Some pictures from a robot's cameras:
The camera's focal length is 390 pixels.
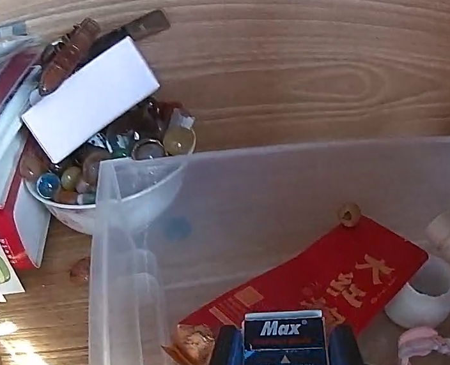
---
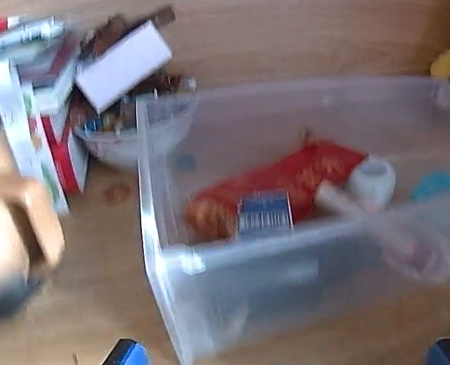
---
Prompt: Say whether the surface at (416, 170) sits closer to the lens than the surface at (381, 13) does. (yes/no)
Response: yes

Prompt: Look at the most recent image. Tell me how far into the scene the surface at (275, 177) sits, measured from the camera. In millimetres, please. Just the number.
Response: 271

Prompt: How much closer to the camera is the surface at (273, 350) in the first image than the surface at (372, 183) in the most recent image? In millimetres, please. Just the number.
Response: 145

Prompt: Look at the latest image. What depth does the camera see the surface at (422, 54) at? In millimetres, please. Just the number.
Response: 410

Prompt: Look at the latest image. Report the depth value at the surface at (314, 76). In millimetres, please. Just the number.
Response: 406

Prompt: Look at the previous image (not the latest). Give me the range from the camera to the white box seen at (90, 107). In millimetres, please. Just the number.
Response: 200

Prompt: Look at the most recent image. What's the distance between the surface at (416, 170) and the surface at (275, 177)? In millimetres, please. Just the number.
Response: 137

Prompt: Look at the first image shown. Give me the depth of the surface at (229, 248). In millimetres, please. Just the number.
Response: 223

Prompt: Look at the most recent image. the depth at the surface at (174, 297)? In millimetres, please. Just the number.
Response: 153

